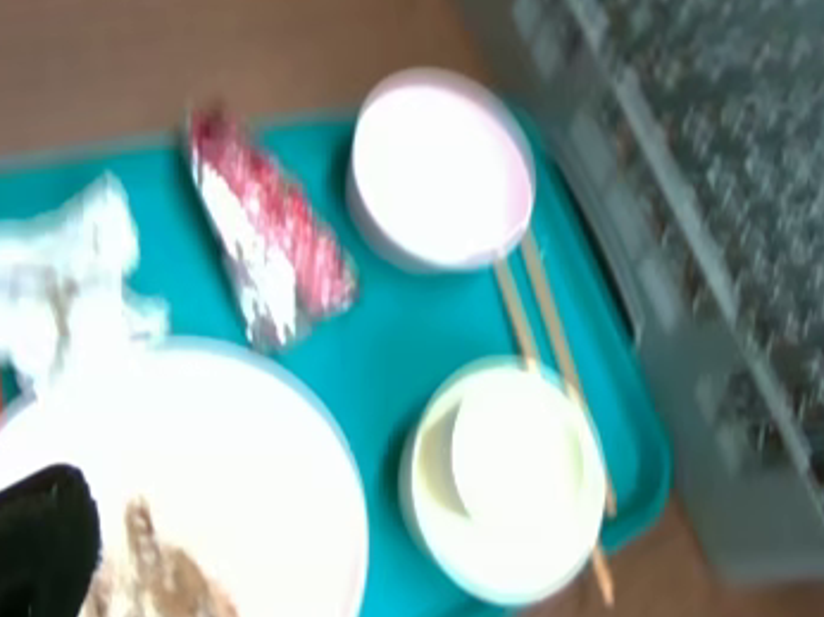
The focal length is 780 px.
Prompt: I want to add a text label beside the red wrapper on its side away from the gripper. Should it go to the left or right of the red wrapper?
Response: left

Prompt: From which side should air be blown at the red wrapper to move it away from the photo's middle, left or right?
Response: right

